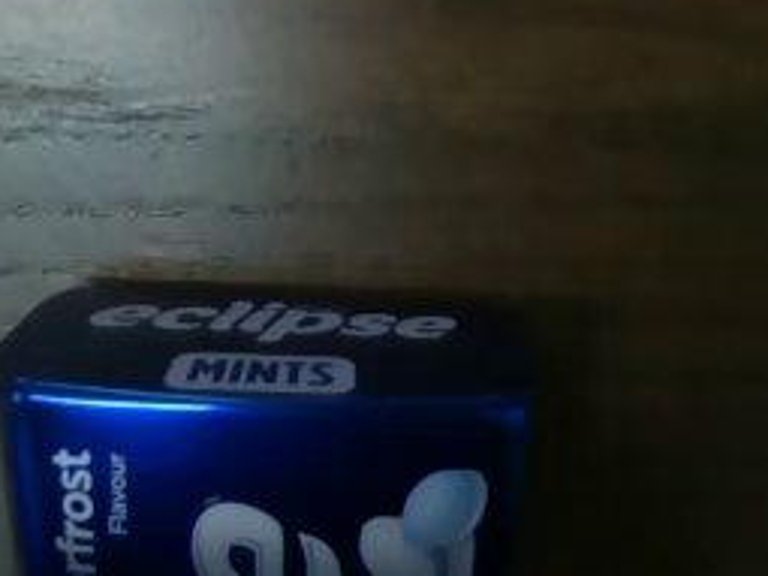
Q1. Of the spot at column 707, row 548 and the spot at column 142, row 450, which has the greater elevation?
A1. The spot at column 142, row 450

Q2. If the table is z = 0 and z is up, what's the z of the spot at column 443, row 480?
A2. 0.022 metres

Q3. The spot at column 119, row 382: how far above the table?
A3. 0.020 metres

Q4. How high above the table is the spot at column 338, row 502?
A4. 0.022 metres

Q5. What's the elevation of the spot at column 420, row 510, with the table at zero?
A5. 0.022 metres

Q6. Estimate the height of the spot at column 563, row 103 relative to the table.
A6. 0.000 metres

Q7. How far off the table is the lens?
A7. 0.084 metres

